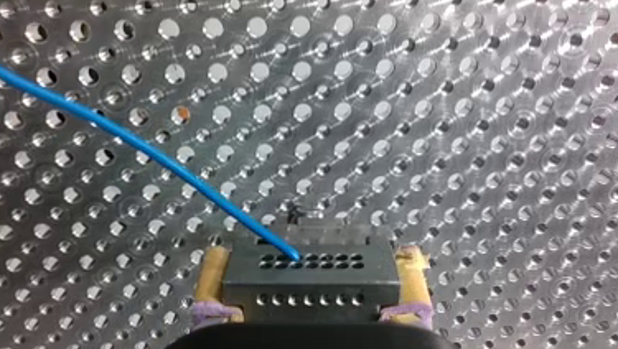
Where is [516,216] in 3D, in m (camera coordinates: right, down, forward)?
(0.113, 0.023, 0.271)

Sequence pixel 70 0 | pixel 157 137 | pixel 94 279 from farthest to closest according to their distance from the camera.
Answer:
pixel 94 279, pixel 157 137, pixel 70 0

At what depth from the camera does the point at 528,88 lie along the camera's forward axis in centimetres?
24.7

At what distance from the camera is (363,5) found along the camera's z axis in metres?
0.228

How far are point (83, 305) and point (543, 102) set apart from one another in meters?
0.272

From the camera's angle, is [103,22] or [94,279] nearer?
[103,22]

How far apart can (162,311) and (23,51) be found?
151 mm

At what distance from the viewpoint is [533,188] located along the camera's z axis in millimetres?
266

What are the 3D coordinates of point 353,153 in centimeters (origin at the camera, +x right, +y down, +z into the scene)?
(2.3, -1.1, 25.5)

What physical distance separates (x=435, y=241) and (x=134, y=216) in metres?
0.163

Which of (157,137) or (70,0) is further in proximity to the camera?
(157,137)

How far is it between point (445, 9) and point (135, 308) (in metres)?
0.226

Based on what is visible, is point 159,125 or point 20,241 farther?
point 20,241

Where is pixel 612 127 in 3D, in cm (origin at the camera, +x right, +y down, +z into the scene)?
(15.4, -2.4, 25.6)

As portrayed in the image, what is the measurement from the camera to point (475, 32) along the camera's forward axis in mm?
236

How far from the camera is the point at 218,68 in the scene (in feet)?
0.769

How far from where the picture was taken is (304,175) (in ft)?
0.843

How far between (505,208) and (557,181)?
0.030 metres

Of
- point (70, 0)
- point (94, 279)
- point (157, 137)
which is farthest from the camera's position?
point (94, 279)

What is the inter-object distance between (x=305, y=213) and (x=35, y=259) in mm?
148

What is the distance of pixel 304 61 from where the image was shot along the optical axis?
0.775ft

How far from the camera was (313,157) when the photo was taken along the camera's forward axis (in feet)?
0.832

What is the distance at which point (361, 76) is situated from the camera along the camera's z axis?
241mm
